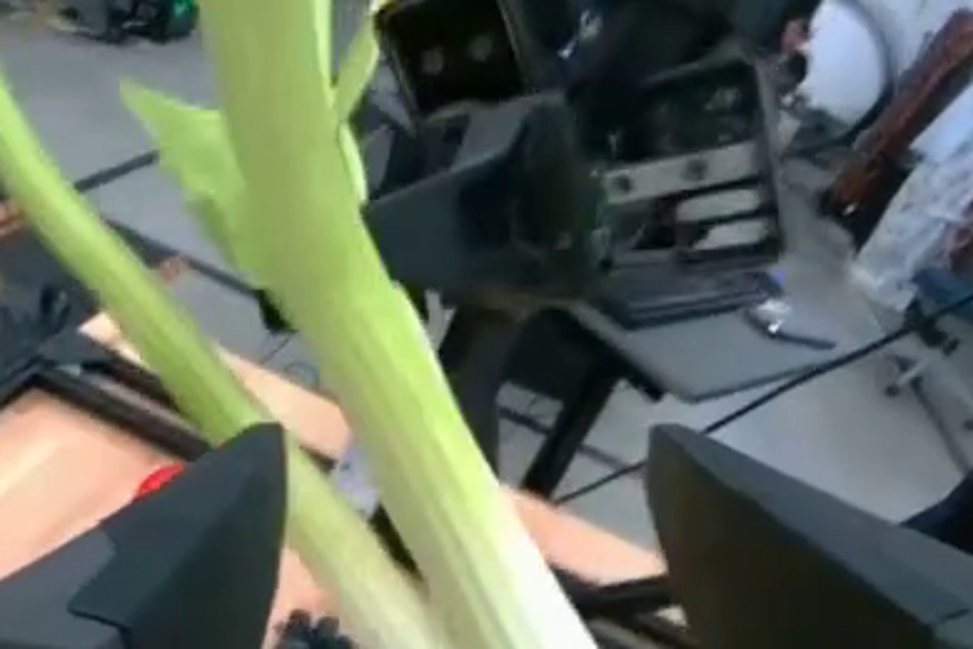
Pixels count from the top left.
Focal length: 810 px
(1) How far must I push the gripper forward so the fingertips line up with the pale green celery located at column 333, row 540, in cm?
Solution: About 4.8 centimeters.
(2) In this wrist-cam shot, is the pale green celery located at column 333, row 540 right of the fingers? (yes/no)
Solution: No
